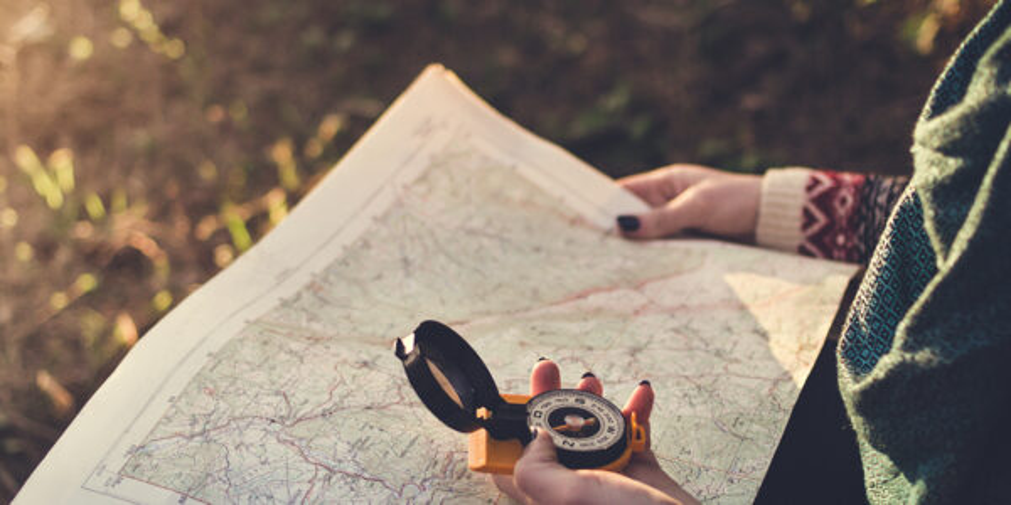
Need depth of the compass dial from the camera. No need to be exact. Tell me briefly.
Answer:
Somewhere near 575 millimetres.
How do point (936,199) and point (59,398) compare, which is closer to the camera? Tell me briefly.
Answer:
Should be point (936,199).
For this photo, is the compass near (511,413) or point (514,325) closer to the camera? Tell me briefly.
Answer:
The compass near (511,413) is the nearer one.
